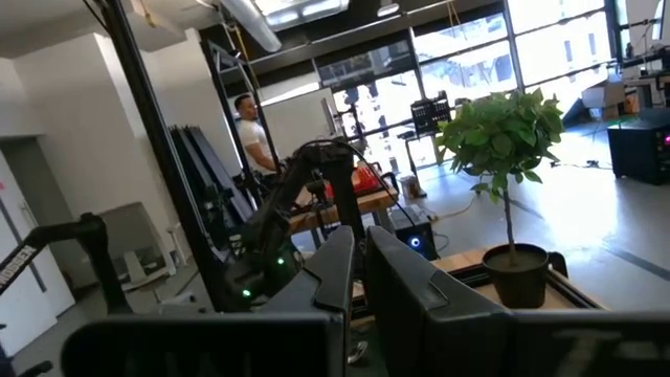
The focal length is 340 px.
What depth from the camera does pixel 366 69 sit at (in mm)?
3049

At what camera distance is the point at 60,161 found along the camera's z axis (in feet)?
8.760

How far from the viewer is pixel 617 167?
83.52 inches

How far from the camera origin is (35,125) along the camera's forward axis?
255.3 cm

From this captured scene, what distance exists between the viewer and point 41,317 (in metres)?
2.494

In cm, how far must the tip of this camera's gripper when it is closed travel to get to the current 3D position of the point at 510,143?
48.9

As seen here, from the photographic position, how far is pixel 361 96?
3.105m

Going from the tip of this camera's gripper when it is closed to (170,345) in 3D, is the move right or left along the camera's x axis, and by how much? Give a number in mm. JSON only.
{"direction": "left", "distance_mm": 27}

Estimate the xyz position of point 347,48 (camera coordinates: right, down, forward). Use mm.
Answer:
(104, -1206, 3011)

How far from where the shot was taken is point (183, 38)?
2832 mm

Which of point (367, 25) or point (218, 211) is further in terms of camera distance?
point (367, 25)

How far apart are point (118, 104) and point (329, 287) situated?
306.4cm

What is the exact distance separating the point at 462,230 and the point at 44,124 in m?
3.230

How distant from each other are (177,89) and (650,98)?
3.489 m

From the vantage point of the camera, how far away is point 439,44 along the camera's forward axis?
2977 millimetres

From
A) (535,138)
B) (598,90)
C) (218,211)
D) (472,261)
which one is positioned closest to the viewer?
(535,138)

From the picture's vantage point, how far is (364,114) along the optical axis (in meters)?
3.136

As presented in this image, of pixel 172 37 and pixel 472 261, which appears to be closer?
pixel 472 261

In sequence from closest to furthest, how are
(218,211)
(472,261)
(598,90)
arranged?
(472,261) → (218,211) → (598,90)

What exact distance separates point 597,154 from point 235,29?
2.943 metres

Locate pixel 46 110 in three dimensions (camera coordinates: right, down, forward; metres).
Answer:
(-2.209, -0.571, 2.582)

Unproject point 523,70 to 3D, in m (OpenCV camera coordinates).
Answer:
(1.664, -1.009, 2.985)

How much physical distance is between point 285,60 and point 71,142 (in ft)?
5.995

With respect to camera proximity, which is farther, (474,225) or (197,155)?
(197,155)

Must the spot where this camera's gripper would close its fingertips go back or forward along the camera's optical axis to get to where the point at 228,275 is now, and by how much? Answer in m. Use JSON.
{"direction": "forward", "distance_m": 0.456}

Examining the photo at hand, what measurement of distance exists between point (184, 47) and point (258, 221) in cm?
291.4

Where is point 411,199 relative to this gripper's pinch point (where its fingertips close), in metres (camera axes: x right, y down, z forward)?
(0.648, 0.103, 2.827)
